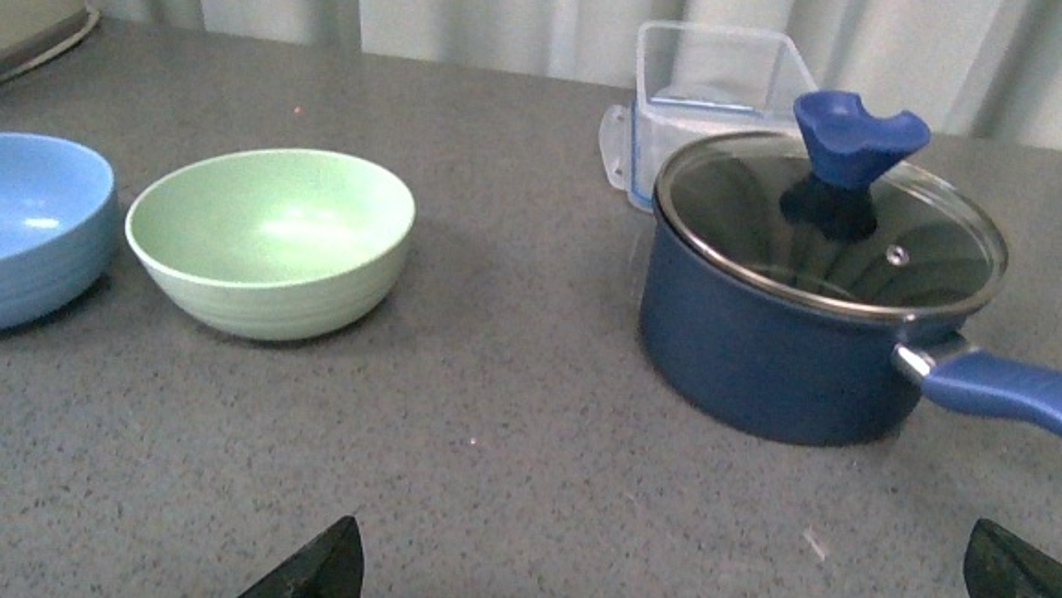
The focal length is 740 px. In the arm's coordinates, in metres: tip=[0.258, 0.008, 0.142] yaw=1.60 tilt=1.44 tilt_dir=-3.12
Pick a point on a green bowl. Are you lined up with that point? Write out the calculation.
Green bowl: at (269, 240)
Spot straight below the gripper: below the image
Gap right in the image ≈ -0.181 m
Gap up in the image ≈ 0.310 m
Image right, in the arm's axes = (cos(yaw), sin(yaw)) = (cos(1.60), sin(1.60)) = (-0.029, 1.000)
Image up, in the arm's axes = (-sin(yaw), cos(yaw)) = (-1.000, -0.029)
Move = gap right × image right + gap up × image up = -0.181 × (-0.029, 1.000) + 0.310 × (-1.000, -0.029) = (-0.305, -0.190) m
New position = tip + move = (0.258, 0.008) + (-0.305, -0.190) = (-0.047, -0.182) m
Distance to move = √((-0.305)² + (-0.190)²) = 0.359 m
Lined up (within 0.02 m)? 0.359 ≥ 0.02, so no
